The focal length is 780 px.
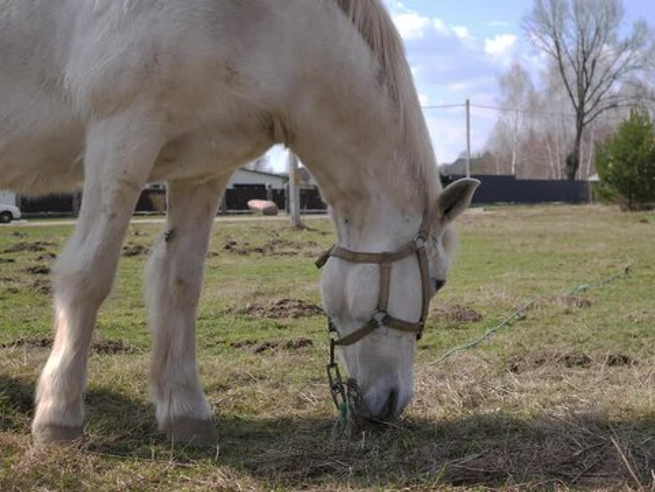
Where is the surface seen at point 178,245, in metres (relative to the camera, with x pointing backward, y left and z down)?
(-4.03, 0.77, 0.00)

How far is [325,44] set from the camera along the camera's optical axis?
11.3 feet

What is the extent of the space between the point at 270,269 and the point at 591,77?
5721cm

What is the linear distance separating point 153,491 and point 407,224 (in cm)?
154

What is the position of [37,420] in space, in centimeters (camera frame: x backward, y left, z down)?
(-342, 125, 75)

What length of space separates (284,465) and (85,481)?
2.57 feet

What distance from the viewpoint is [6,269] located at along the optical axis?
39.1 ft

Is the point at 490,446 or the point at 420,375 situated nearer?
the point at 490,446

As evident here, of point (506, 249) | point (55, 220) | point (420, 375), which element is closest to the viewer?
point (420, 375)

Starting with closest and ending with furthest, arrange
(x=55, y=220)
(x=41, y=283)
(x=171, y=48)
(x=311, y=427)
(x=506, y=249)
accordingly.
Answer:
(x=171, y=48) < (x=311, y=427) < (x=41, y=283) < (x=506, y=249) < (x=55, y=220)

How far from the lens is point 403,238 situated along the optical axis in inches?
137

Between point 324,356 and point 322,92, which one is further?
point 324,356

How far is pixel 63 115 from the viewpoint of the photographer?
3588 mm

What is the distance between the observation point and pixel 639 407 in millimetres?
4019

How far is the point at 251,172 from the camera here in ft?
197

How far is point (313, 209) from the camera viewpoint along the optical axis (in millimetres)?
46784

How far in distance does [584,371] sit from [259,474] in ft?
8.84

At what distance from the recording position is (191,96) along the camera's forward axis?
3.33m

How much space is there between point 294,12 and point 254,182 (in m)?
57.8

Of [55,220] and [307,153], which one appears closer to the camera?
[307,153]

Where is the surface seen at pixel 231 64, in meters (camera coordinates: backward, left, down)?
(-3.33, 0.41, -0.77)

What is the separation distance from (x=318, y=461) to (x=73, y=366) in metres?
1.15

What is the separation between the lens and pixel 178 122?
3.36 meters
